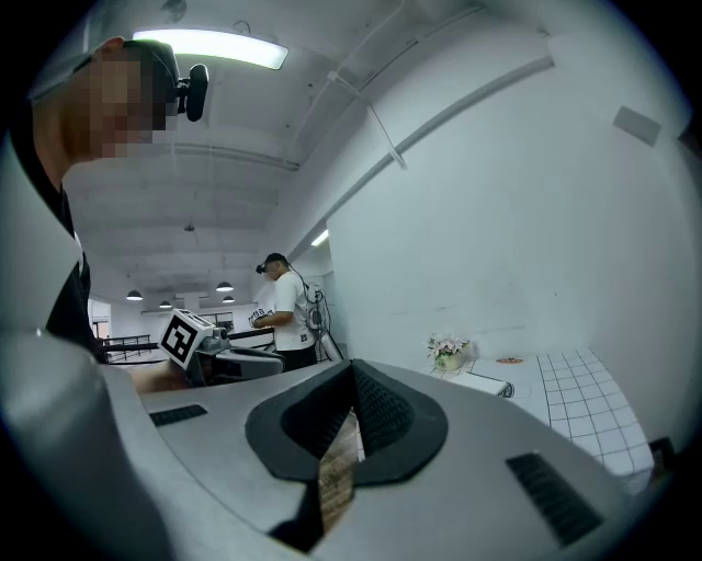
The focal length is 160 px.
Q1. I'd like the distance from the camera to the spot at pixel column 202, row 302.
A1. It's 15 ft away.

Q2. Checking: how far is the spot at pixel column 208, row 288 from my camera right now?
A2. Looks like 15 ft.

Q3. Taking depth into account, what's the distance between the spot at pixel column 208, row 288 and the spot at pixel column 244, row 164?
A3. Looks like 15 ft.

Q4. The spot at pixel column 258, row 242 is how far from the camera?
A4. Close to 16 ft.

Q5. Would you say the spot at pixel column 406, row 324 sits under 6 ft away from the camera?
A5. yep

Q6. Which of the spot at pixel column 368, row 329 and the spot at pixel column 306, row 250 is at the greater distance from the camera?
A6. That would be the spot at pixel column 306, row 250.

